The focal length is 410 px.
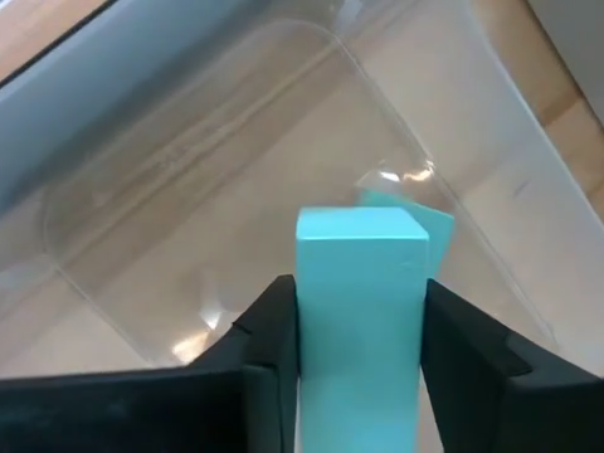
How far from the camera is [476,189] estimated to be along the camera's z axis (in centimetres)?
14.5

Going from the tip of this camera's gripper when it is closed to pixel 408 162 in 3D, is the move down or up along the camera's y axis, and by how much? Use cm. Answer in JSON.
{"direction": "up", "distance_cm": 4.3}

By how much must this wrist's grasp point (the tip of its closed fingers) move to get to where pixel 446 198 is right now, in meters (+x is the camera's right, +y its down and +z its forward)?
(0.033, -0.030, 0.036)

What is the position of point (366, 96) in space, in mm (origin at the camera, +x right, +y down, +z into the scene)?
(22, -44, 138)

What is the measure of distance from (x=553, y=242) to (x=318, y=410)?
114 mm

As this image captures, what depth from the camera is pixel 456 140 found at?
14.2 cm

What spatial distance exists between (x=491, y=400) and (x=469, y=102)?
0.111m

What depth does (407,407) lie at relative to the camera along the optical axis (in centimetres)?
9.7

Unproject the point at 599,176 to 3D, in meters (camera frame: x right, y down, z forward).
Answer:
(0.116, -0.019, 0.148)

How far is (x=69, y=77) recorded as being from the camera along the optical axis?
0.336 ft

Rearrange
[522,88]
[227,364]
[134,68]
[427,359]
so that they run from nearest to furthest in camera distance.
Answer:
[227,364] < [427,359] < [134,68] < [522,88]

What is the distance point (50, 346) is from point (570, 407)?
0.148 metres

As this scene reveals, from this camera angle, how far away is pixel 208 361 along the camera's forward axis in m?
0.065

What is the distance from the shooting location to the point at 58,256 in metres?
0.136

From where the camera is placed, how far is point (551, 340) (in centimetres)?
15.4

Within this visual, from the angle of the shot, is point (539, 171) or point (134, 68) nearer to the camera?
point (134, 68)

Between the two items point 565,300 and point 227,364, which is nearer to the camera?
point 227,364

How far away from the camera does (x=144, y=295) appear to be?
0.139 m

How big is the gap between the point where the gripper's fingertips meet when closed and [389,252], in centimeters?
2.5

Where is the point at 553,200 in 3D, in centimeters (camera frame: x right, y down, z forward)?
(9.6, -1.0, 14.8)

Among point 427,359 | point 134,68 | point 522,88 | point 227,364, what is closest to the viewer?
point 227,364

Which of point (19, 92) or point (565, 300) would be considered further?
point (565, 300)

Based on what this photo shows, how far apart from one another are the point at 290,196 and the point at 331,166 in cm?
1.7

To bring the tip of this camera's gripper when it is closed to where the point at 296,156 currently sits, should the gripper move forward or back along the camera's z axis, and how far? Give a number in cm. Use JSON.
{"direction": "forward", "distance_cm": 3.0}

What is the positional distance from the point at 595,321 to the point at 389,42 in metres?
0.137

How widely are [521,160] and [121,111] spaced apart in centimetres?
13.8

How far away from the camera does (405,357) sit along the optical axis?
9.4cm
